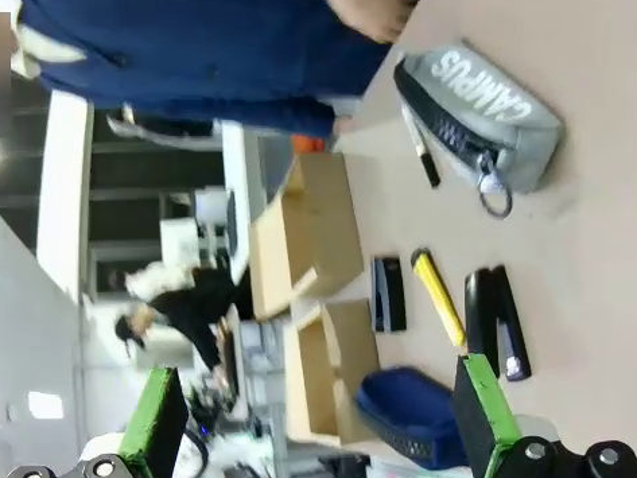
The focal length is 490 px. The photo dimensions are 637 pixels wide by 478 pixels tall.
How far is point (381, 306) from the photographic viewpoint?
0.722 metres

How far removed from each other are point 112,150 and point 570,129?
5588mm

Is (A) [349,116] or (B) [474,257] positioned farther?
(A) [349,116]

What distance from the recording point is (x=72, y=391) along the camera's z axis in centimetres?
473.5

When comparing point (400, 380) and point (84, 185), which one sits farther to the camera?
point (84, 185)

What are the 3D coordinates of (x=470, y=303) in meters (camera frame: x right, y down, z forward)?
(0.156, 0.065, 0.484)

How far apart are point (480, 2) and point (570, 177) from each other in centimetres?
23.2

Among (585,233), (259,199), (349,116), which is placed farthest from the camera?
(259,199)

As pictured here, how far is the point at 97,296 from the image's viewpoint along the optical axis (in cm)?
531.3

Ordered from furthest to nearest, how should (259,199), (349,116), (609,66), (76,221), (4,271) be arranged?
(76,221), (4,271), (259,199), (349,116), (609,66)

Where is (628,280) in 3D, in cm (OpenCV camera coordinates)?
(24.1, 3.1, 32.8)

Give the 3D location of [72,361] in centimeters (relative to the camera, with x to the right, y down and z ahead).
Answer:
(-277.9, 138.8, 496.0)

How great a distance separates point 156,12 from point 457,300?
57.2 cm

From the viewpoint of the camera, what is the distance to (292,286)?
996 mm

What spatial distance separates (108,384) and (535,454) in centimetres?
588.8

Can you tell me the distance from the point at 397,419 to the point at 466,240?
0.234 m

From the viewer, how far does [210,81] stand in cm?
77.0

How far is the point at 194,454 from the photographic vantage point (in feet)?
3.864

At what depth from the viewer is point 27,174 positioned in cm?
465.5

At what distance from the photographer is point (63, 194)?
16.181 ft

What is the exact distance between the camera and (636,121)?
310 millimetres

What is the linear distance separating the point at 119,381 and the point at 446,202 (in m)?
5.540

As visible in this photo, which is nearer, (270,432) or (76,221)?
(270,432)
